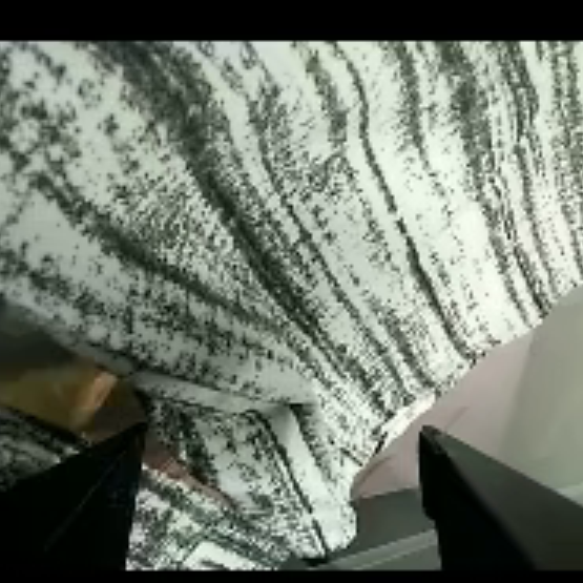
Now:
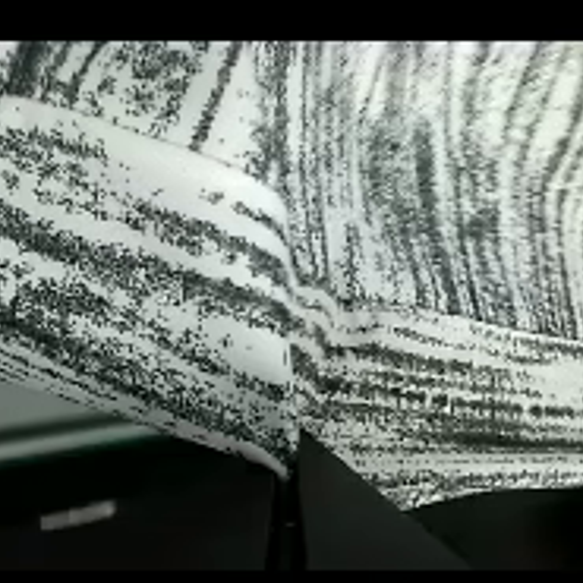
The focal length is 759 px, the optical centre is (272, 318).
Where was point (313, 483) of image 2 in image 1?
on the gripper
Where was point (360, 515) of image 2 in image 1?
on the gripper
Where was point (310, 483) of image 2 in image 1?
on the gripper
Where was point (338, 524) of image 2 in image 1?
on the gripper
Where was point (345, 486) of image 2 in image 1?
on the gripper
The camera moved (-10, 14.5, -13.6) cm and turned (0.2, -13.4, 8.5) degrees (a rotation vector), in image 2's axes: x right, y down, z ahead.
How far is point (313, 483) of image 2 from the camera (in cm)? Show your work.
In image 1: it moves with the camera, so can't triangulate
Estimated depth ≈ 13.2 cm
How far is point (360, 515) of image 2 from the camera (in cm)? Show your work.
In image 1: it moves with the camera, so can't triangulate
Estimated depth ≈ 11.8 cm
